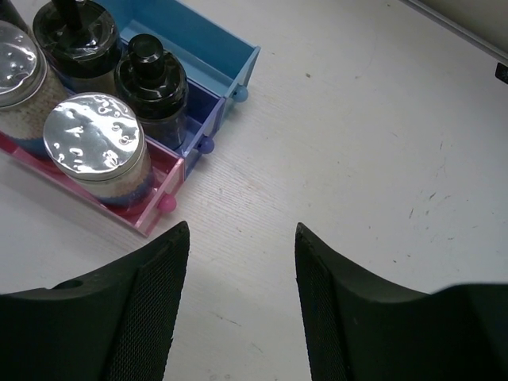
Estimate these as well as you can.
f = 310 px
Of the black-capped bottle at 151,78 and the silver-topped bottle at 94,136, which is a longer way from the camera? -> the black-capped bottle
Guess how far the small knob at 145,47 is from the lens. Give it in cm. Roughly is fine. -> roughly 22cm
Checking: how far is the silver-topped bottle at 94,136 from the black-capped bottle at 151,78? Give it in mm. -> roughly 76mm
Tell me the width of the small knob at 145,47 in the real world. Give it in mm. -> roughly 24mm
